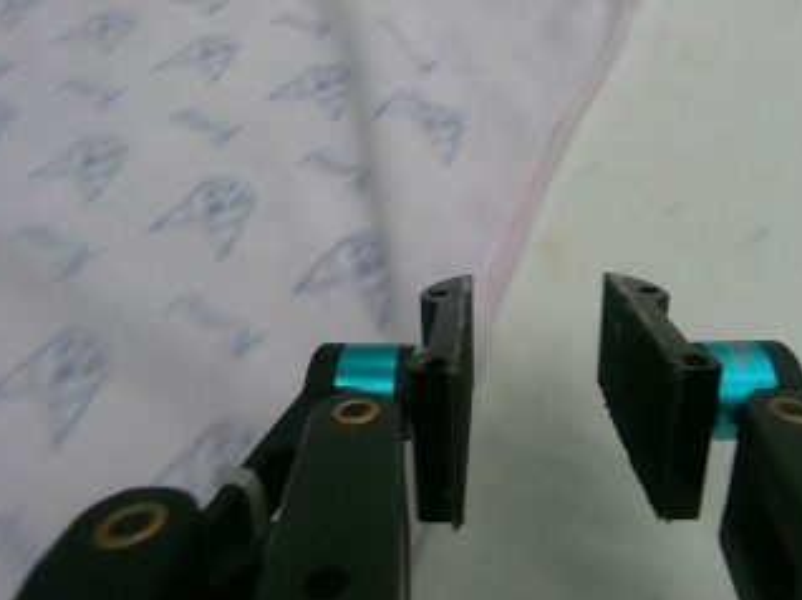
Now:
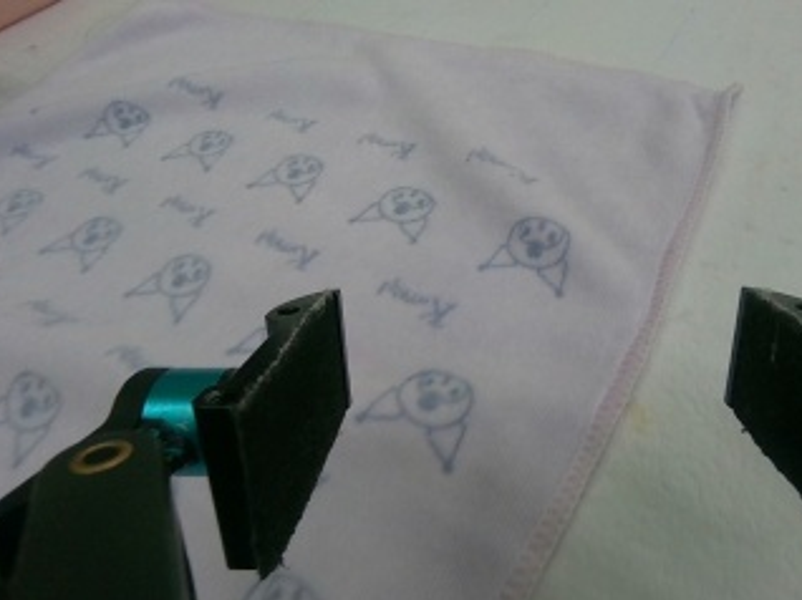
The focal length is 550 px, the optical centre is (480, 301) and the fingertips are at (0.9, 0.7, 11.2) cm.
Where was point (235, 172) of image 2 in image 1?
[141, 54]
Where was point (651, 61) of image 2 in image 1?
out of view
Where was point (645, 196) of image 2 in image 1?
[543, 75]
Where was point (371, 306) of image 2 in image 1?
[297, 175]
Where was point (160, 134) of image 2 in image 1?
[51, 15]
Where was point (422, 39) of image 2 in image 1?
out of view
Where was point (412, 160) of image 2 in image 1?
[328, 38]
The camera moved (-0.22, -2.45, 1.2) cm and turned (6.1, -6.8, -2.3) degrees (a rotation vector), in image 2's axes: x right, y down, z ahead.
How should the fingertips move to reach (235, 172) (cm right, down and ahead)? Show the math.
In image 1: (141, 54)
Lens distortion: small
Without the rotation = (141, 54) rotated by (-6.1, 6.8, 2.3) degrees = (244, 123)
Shift in y = 123 - 172 = -49 px
Pixels from centre = 123 - 301 = -178 px
Depth = (focal length * move down - pixels from centre * move ahead) / shift = (550 * (-2.45) - (-178) * 1.2) / (-49) = (-1347.5 - (-213.6)) / (-49) = -1133.9 / (-49) = 23.1 cm
Right of the camera = (x - centre x) * depth / focal length = (235 - 480) * 23.1 / 550 = -10.3 cm
Down from the camera = (y - centre y) * depth / focal length = (172 - 301) * 23.1 / 550 = -5.4 cm
From the fingertips = (right, down, depth) - fingertips = (-10.3, -5.4, 23.1) - (0.9, 0.7, 11.2) = (-11.2, -6.1, 11.9) cm
Between the fingers? no
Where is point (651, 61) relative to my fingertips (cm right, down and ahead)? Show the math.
In image 1: out of view, so can't triangulate
Estimated depth ≈ 23.3 cm
Right of the camera = (x - centre x) * depth / focal length = (651 - 480) * 23.3 / 550 = 7.2 cm
Down from the camera = (y - centre y) * depth / focal length = (61 - 301) * 23.3 / 550 = -10.2 cm
From the fingertips = (right, down, depth) - fingertips = (7.2, -10.2, 23.3) - (0.9, 0.7, 11.2) = (6.3, -10.9, 12.1) cm
Between the fingers? no
